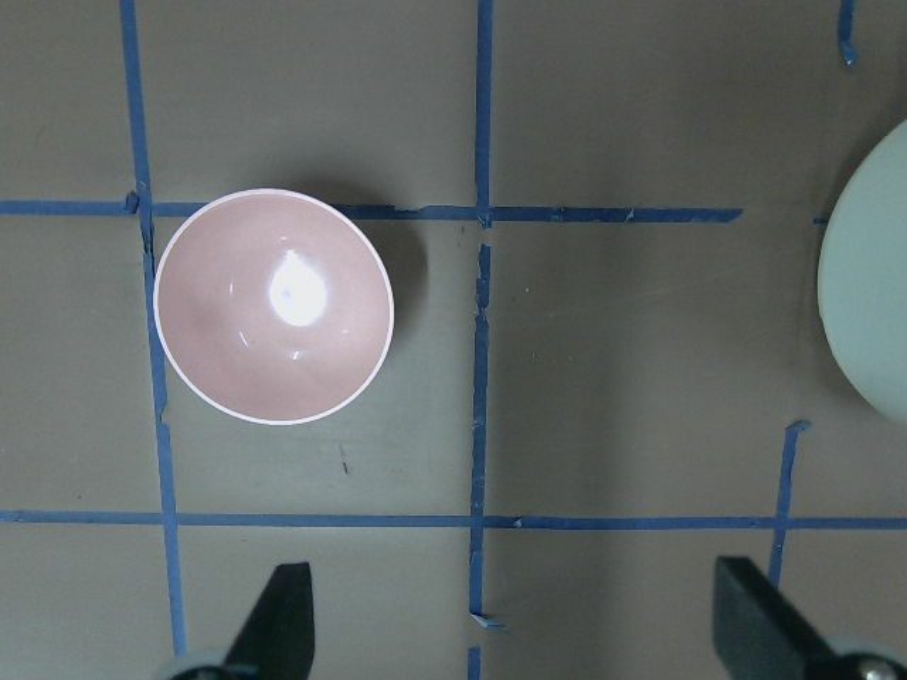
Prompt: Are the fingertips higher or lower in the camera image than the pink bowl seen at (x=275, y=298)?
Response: In the camera image, the fingertips appear lower than the pink bowl seen at (x=275, y=298).

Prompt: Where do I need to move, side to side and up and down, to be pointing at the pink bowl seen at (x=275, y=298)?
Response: I'd say 14.4 cm left and 5.6 cm up.

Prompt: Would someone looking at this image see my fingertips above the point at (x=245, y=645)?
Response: Yes.

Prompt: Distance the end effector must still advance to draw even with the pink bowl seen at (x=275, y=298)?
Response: The pink bowl seen at (x=275, y=298): 32.0 cm.

